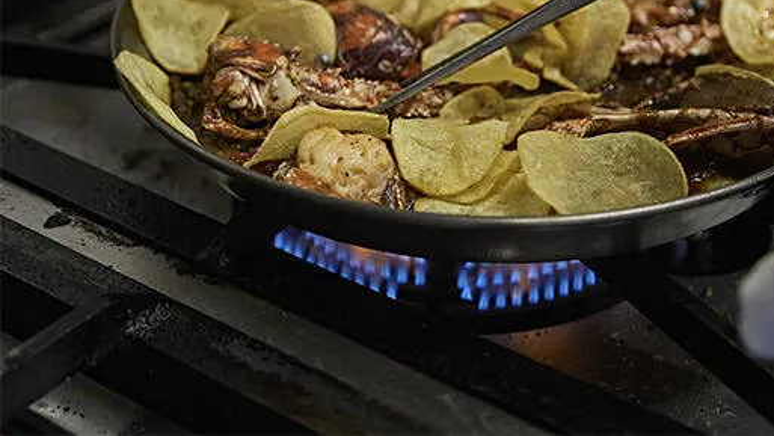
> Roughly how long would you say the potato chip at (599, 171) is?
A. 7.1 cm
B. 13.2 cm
A.
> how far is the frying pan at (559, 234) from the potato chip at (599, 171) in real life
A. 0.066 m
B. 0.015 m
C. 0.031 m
A.
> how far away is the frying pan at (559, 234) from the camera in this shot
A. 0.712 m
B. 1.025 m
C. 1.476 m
A.
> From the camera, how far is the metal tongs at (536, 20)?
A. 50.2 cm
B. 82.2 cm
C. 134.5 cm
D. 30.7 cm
B.
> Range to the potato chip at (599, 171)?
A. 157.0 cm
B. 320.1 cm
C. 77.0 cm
C.
